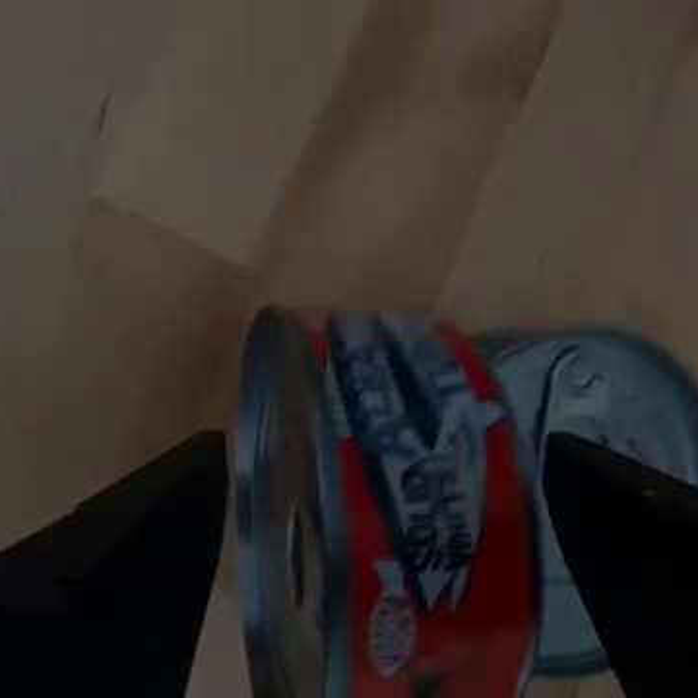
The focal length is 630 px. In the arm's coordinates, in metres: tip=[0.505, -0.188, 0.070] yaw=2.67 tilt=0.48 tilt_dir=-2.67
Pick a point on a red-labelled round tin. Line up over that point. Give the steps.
Red-labelled round tin: pixel (388, 514)
Where the gripper would land: (394, 464)
Gap right in the image ~ -0.009 m
Gap up in the image ~ -0.004 m
Image right, in the arm's axes = (cos(yaw), sin(yaw)) = (cos(2.67), sin(2.67)) = (-0.891, 0.454)
Image up, in the arm's axes = (-sin(yaw), cos(yaw)) = (-0.454, -0.891)
Move = gap right * image right + gap up * image up = -0.009 * (-0.891, 0.454) + (-0.004) * (-0.454, -0.891) = (0.010, -0.001) m
Goal = tip + move = (0.505, -0.188) + (0.010, -0.001) = (0.515, -0.189) m
Length of the move = sqrt(0.010**2 + (-0.001)**2) = 0.010 m
Already lined up (within 0.02 m)? 0.010 < 0.02, so yes
